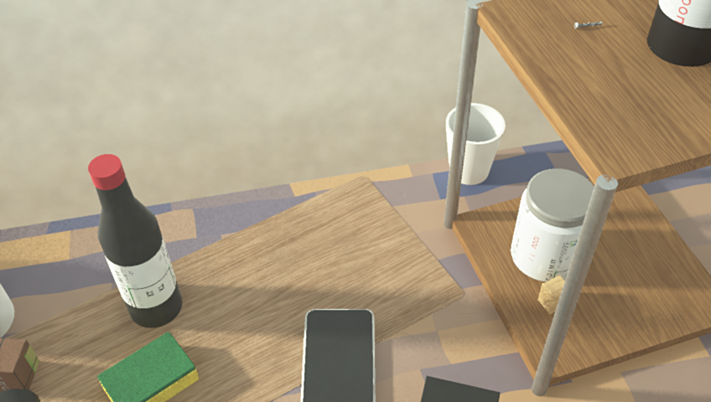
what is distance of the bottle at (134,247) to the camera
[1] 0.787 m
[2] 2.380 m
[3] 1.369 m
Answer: 1
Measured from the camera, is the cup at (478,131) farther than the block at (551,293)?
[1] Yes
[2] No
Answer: 1
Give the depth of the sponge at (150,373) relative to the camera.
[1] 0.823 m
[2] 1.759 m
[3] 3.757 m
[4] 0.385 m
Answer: 1
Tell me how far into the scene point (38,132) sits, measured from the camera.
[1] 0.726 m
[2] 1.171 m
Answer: 2
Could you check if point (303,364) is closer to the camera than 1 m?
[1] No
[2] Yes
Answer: 2
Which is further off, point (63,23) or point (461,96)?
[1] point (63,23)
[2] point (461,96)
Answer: 1
